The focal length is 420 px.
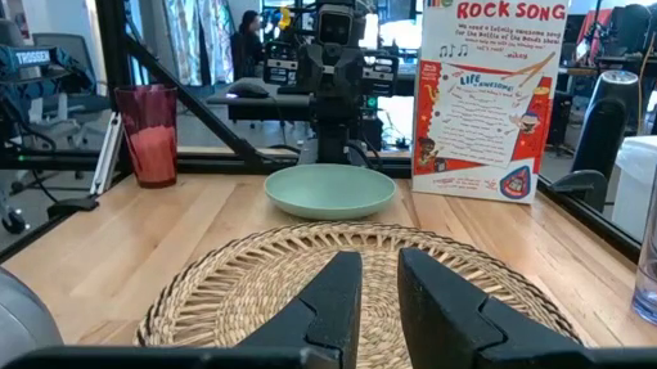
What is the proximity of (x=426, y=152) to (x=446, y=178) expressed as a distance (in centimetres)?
5.4

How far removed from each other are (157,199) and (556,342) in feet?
2.147

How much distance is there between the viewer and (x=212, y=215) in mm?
591

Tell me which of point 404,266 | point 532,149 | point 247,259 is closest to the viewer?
point 404,266

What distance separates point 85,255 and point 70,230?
0.082 m

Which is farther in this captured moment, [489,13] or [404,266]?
[489,13]

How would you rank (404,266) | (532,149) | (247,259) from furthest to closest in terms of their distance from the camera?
(532,149), (247,259), (404,266)

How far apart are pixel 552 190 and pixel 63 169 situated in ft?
2.774

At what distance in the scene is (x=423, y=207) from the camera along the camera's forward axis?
631mm

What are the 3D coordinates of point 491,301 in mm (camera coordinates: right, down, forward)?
(29, 21, 73)

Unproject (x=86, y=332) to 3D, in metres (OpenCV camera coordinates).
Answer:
(-0.203, 0.125, 0.356)

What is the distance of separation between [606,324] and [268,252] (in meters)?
0.348

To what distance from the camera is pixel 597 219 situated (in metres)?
0.566

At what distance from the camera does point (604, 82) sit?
1455 millimetres

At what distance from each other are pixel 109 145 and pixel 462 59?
56.7 cm

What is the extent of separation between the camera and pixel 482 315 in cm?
6.7

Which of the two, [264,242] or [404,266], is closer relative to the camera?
[404,266]

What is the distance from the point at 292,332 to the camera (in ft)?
0.205

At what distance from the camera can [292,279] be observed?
1.414 ft

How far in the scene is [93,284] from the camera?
423 mm

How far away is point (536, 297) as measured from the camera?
0.405 m

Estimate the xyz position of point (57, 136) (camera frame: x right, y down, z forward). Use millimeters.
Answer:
(-523, -92, 822)
